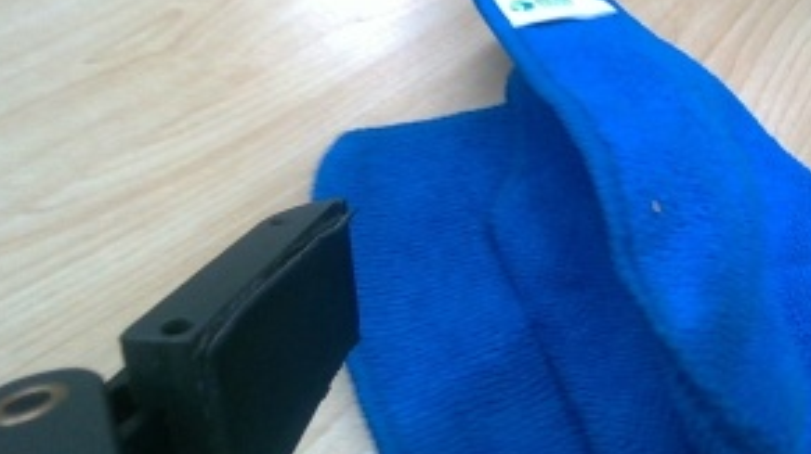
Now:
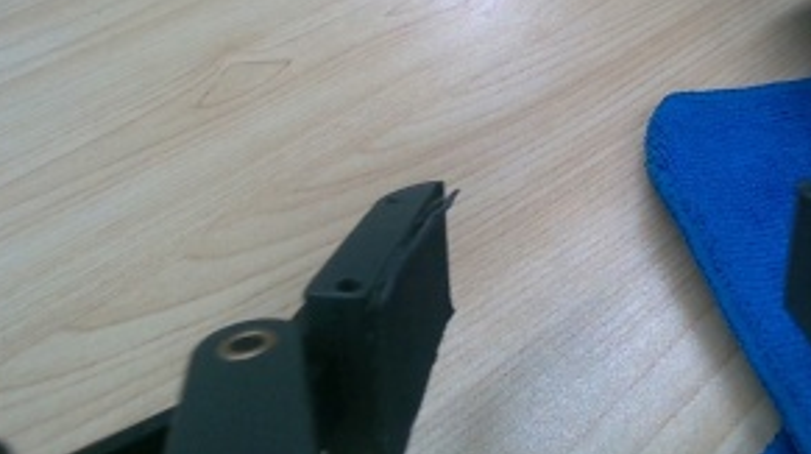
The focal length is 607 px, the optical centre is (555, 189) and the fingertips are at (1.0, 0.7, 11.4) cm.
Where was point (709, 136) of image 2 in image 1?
[377, 172]
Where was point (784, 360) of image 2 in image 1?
[396, 392]
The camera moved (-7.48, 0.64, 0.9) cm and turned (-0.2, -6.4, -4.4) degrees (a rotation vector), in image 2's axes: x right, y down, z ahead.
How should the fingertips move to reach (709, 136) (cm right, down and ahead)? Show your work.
Same point in image 1: (377, 172)
Lens distortion: small
With the camera's turn undone = (377, 172) rotated by (0.2, 6.4, 4.4) degrees = (450, 160)
Parallax in x = 450 - 709 = -259 px
Pixels from centre = 450 - 555 = -105 px
Depth = (focal length * move right - pixels from centre * move ahead) / parallax = (607 * (-7.48) - (-105) * 0.9) / (-259) = (-4540.36 - (-94.5)) / (-259) = -4445.86 / (-259) = 17.2 cm
Right of the camera = (x - centre x) * depth / focal length = (709 - 555) * 17.2 / 607 = 4.4 cm
Down from the camera = (y - centre y) * depth / focal length = (136 - 189) * 17.2 / 607 = -1.5 cm
From the fingertips = (right, down, depth) - fingertips = (4.4, -1.5, 17.2) - (1.0, 0.7, 11.4) = (3.4, -2.2, 5.8) cm
Between the fingers? no
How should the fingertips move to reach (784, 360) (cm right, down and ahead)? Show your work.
Same point in image 1: (396, 392)
Lens distortion: small
With the camera's turn undone = (396, 392) rotated by (0.2, 6.4, 4.4) degrees = (452, 375)
Parallax in x = 452 - 784 = -332 px
Pixels from centre = 452 - 555 = -103 px
Depth = (focal length * move right - pixels from centre * move ahead) / parallax = (607 * (-7.48) - (-103) * 0.9) / (-332) = (-4540.36 - (-92.7)) / (-332) = -4447.66 / (-332) = 13.4 cm
Right of the camera = (x - centre x) * depth / focal length = (784 - 555) * 13.4 / 607 = 5.1 cm
Down from the camera = (y - centre y) * depth / focal length = (360 - 189) * 13.4 / 607 = 3.8 cm
From the fingertips = (right, down, depth) - fingertips = (5.1, 3.8, 13.4) - (1.0, 0.7, 11.4) = (4.1, 3.1, 2.0) cm
Between the fingers? no
